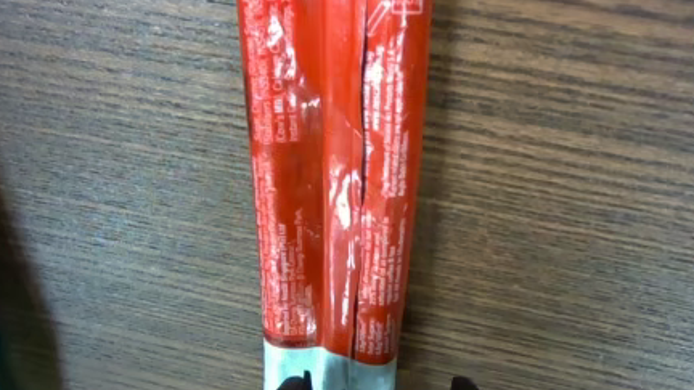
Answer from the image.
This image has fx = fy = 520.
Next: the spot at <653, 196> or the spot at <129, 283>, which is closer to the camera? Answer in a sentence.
Between the spot at <129, 283> and the spot at <653, 196>, the nearer to the camera turns out to be the spot at <653, 196>.
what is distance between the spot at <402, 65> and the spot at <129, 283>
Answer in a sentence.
In the real scene, the spot at <402, 65> and the spot at <129, 283> are separated by 8.0 centimetres, point to point.
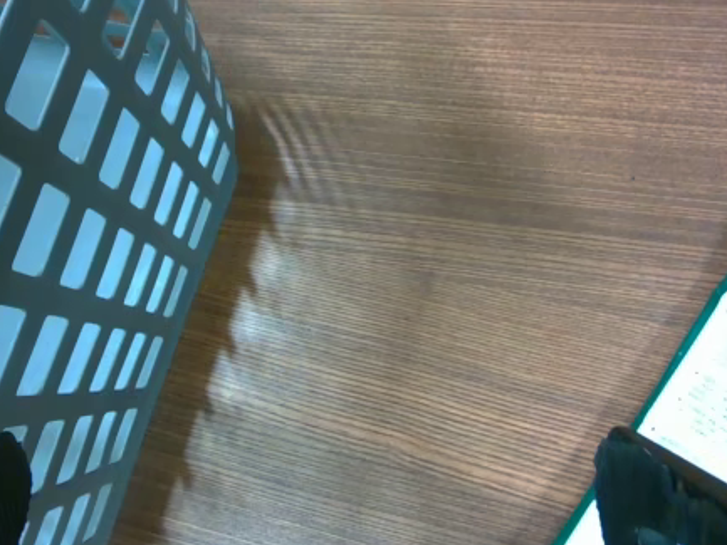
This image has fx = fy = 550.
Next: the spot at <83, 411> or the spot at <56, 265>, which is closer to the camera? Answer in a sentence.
Between the spot at <56, 265> and the spot at <83, 411>, the nearer to the camera turns out to be the spot at <56, 265>.
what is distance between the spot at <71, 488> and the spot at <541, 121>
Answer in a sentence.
In the real scene, the spot at <71, 488> and the spot at <541, 121> are separated by 30.2 centimetres, point to point.
